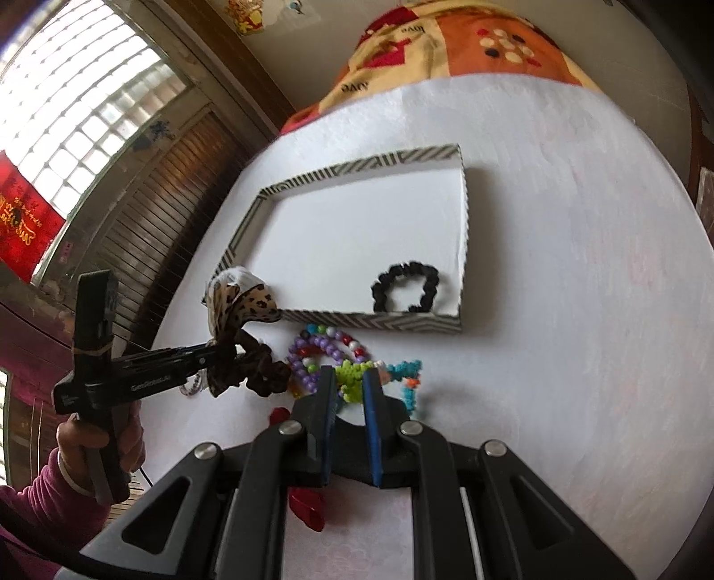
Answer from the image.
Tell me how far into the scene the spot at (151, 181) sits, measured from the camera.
The depth of the spot at (151, 181) is 47.9 centimeters.
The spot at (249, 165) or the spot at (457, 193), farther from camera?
Of the spot at (249, 165) and the spot at (457, 193), the more distant from the viewpoint is the spot at (249, 165).
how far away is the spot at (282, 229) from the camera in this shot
The depth of the spot at (282, 229) is 39.5 centimeters.
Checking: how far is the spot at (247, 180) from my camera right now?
The distance between the lens and the spot at (247, 180) is 54.2 centimeters.
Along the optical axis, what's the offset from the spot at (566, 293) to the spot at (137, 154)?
From the camera, the spot at (137, 154) is more distant than the spot at (566, 293) by 24.3 centimeters.
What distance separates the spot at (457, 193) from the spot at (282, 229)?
Taking depth into account, the spot at (457, 193) and the spot at (282, 229) are 25.4 centimeters apart.
